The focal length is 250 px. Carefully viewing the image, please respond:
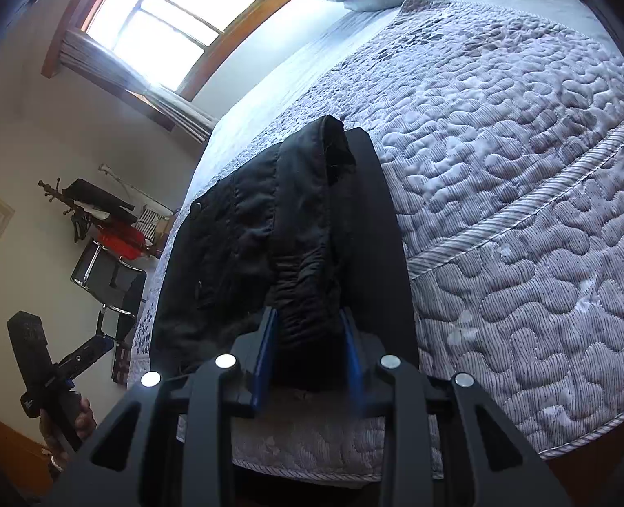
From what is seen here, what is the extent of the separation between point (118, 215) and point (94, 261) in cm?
60.1

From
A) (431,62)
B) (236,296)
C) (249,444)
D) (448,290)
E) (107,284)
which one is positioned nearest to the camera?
(448,290)

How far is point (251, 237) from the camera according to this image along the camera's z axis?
0.158 metres

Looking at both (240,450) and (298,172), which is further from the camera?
(240,450)

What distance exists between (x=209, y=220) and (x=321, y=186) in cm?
11.9

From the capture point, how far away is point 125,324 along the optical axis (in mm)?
1433

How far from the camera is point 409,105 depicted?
225mm

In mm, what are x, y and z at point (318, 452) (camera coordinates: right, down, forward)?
(5, 148, 143)

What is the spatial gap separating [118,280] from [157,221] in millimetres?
839

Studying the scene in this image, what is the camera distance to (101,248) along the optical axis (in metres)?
1.349

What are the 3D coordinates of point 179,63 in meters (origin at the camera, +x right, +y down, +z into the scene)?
(-1.147, -1.661, 1.477)

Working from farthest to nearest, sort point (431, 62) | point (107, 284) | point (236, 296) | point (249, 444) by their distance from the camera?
point (107, 284) → point (431, 62) → point (249, 444) → point (236, 296)

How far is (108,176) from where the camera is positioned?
1.945 meters

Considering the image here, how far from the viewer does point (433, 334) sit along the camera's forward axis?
5.35 inches

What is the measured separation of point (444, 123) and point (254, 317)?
22.5 cm

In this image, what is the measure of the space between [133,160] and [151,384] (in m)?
2.846

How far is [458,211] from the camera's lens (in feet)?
0.519

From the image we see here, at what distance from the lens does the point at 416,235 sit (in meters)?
0.176

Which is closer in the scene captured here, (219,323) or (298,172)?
(298,172)

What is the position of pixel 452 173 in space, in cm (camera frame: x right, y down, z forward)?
(10.8, -6.2, 16.5)

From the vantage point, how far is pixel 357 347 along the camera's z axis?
0.088 meters

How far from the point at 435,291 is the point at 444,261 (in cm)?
2.3

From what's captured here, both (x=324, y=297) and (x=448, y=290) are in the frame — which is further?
(x=448, y=290)
